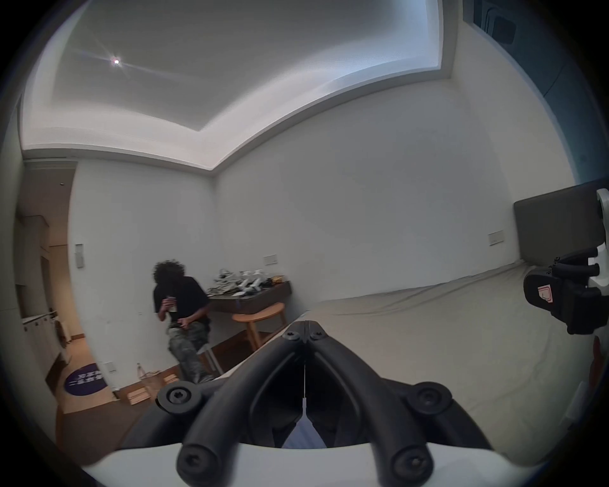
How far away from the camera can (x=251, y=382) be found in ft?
0.17

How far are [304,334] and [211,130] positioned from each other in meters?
2.54

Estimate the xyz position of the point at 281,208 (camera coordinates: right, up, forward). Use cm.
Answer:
(-23.9, 37.2, 183.6)

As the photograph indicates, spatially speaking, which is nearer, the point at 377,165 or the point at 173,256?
the point at 377,165

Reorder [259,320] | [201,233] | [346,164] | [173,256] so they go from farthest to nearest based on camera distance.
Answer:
[201,233] > [173,256] > [346,164] > [259,320]

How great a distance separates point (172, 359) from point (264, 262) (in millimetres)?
1524

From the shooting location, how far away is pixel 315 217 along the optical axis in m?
1.67

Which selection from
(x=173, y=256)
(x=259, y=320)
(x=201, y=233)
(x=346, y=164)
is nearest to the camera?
(x=259, y=320)

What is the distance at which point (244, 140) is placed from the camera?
1901 mm

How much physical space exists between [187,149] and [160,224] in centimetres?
110.8

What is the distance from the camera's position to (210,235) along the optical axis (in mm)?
2165

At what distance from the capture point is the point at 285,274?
6.139 feet

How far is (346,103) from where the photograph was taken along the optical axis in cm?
142.5

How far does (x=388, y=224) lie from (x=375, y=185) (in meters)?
0.34

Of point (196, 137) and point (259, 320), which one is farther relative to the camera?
point (196, 137)

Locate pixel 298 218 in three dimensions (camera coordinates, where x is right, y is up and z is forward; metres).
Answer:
(-0.061, 0.249, 1.755)

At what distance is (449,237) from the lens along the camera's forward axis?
1.14 meters

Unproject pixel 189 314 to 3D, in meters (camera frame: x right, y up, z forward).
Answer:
(-0.961, -0.583, 1.237)

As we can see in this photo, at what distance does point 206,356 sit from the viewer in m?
1.41

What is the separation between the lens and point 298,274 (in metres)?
1.80

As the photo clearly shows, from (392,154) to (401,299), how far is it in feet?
3.89

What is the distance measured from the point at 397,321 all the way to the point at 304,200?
1.31 m

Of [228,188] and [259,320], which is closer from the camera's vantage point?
[259,320]
